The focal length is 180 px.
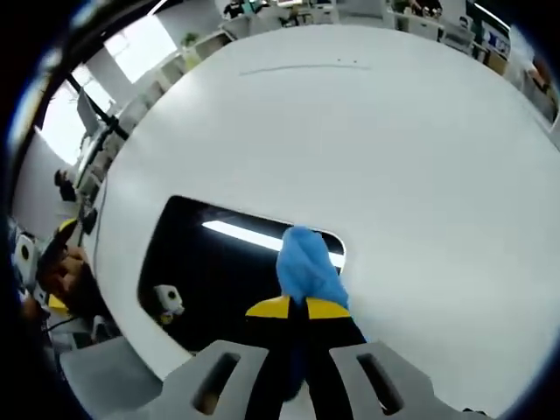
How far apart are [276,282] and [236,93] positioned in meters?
0.344

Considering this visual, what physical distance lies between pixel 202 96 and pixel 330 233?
0.433m

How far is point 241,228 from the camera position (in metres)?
0.167

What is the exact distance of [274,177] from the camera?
188 mm

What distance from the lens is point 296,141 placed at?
0.201m

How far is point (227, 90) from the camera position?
1.036ft

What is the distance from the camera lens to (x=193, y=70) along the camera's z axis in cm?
55.1

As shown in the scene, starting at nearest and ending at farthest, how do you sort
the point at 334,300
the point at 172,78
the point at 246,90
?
the point at 334,300
the point at 246,90
the point at 172,78

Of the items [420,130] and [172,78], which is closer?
[420,130]

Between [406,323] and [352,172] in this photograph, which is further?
[352,172]

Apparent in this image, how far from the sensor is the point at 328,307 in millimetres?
90

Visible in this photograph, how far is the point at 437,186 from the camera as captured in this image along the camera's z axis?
14.1cm

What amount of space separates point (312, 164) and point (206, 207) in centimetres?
12.4

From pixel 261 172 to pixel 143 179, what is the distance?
260 millimetres

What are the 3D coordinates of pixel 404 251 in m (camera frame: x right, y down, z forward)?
(0.096, 0.031, 0.130)

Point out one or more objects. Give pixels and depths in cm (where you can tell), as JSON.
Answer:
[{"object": "cleaning cloth", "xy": [307, 267], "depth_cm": 11.3}, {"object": "mirror", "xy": [219, 272]}]

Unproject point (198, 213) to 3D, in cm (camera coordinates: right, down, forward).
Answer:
(-10.2, 0.0, 18.9)

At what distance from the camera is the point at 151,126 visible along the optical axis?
0.382 meters
